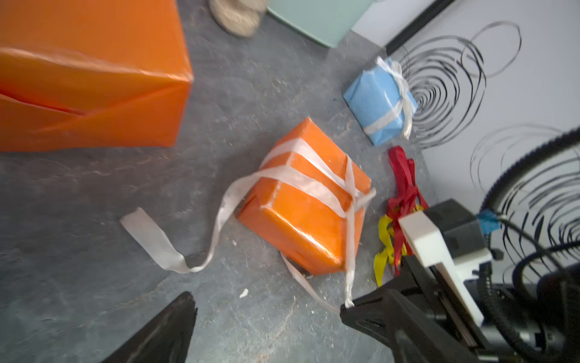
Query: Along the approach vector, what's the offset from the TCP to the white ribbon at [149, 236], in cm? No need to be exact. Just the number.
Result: 9
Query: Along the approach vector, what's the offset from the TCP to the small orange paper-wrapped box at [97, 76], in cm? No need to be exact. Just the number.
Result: 8
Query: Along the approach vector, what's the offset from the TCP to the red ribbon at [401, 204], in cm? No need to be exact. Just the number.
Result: 32
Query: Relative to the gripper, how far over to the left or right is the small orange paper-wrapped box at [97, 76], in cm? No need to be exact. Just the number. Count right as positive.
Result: -12
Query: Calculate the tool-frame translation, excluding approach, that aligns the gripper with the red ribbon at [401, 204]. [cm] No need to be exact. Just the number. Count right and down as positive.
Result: 25, 16
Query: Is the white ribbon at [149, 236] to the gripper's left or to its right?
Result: left
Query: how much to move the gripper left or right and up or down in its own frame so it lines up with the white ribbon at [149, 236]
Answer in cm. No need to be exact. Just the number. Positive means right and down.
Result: -14, 5
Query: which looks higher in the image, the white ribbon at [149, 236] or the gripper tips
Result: the white ribbon at [149, 236]
